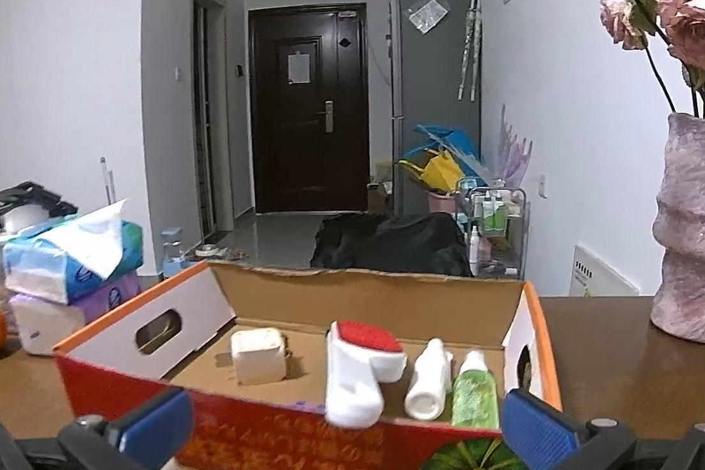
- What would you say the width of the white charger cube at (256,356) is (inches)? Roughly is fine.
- 2 inches.
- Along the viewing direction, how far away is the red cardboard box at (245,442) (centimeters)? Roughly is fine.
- 25 centimeters.
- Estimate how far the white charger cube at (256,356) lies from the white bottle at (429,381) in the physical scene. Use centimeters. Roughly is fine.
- 14 centimeters.
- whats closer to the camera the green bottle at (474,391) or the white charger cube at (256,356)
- The green bottle.
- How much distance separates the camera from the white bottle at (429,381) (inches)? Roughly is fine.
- 13 inches.
